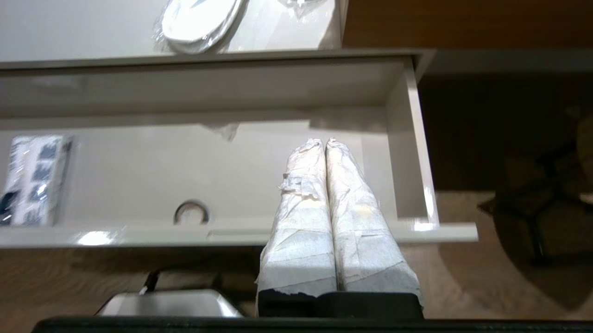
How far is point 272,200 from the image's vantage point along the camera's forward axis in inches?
22.73

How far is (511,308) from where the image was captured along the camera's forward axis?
0.853 metres

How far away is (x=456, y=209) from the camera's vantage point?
946mm

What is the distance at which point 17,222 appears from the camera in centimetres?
54.5

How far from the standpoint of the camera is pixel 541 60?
1.012 meters
